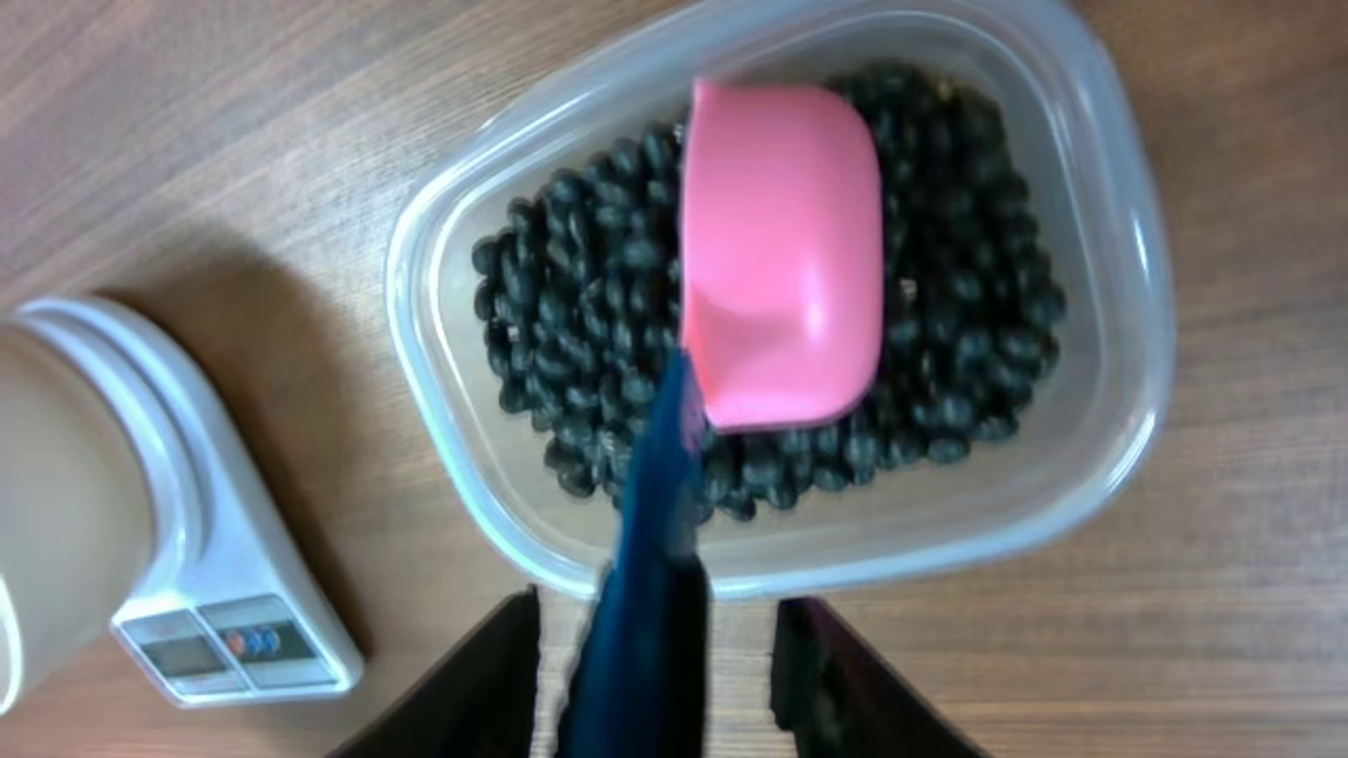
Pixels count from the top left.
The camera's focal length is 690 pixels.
Not the length, the width: how wide is the pink scoop?

3.7 centimetres.

What's your best estimate of how long the pink scoop is?

6.6 centimetres.

Which lies at a shorter distance from the camera: the pink scoop or the scale?

The pink scoop.

